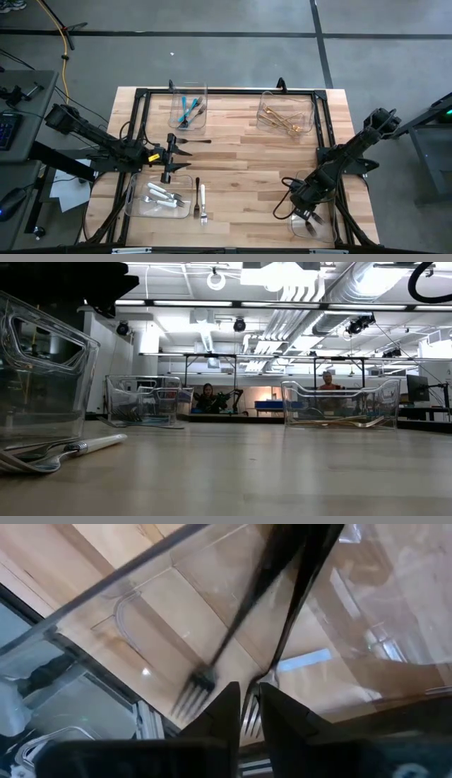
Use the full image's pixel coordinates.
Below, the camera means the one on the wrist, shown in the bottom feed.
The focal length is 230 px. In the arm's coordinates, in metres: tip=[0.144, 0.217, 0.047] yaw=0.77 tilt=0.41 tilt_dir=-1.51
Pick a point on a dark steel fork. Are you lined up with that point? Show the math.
Dark steel fork: pixel (287, 624)
Where the gripper would land: (269, 629)
Gap right in the image ≈ 0.011 m
Gap up in the image ≈ 0.006 m
Image right, in the arm's axes = (cos(yaw), sin(yaw)) = (cos(0.77), sin(0.77)) = (0.718, 0.696)
Image up, in the arm's axes = (-sin(yaw), cos(yaw)) = (-0.696, 0.718)
Move = gap right * image right + gap up * image up = 0.011 * (0.718, 0.696) + 0.006 * (-0.696, 0.718) = (0.004, 0.012) m
New position = tip + move = (0.144, 0.217) + (0.004, 0.012) = (0.148, 0.229) m
Distance to move = sqrt(0.004^2 + 0.012^2) = 0.013 m
Lined up (within 0.02 m)? 0.013 < 0.02, so yes
